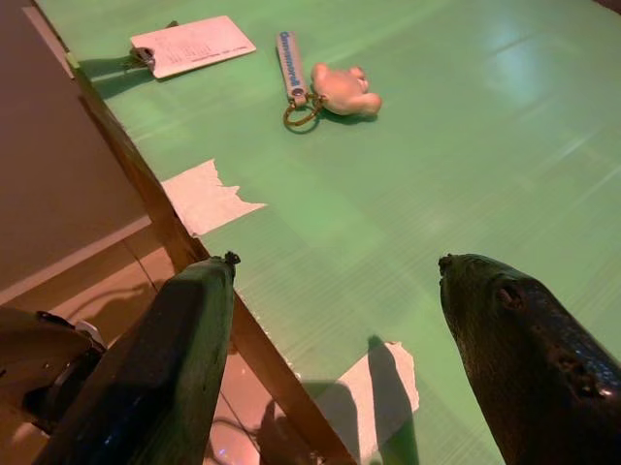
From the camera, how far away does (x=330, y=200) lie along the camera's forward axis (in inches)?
9.23

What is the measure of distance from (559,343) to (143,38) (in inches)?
13.00

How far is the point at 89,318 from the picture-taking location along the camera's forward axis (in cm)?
77.8

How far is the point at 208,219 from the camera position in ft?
0.736

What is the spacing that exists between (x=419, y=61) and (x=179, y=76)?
0.609ft

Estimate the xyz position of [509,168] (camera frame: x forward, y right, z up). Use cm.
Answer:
(25.6, 13.1, 3.9)

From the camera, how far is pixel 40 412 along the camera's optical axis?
1.220 ft

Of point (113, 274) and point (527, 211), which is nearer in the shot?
point (527, 211)

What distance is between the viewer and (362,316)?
7.75 inches

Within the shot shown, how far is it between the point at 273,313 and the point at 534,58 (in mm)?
305

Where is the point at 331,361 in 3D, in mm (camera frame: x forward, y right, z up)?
(184, 10, -63)

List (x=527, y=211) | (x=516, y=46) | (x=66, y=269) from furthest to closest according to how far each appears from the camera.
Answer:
(x=66, y=269)
(x=516, y=46)
(x=527, y=211)

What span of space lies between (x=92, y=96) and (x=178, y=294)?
0.921 ft

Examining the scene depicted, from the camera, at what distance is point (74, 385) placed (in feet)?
1.242

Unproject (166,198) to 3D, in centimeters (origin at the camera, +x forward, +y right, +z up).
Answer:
(23.8, -8.7, 1.8)

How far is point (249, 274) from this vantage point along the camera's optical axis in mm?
207

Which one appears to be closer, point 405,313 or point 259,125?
point 405,313

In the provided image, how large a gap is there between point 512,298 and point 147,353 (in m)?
0.064

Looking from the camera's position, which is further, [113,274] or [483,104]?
[113,274]

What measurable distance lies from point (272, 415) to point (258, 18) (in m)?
0.636

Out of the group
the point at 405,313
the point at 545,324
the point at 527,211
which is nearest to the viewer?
the point at 545,324

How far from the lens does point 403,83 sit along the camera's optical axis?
0.966 ft

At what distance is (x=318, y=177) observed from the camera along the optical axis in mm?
243
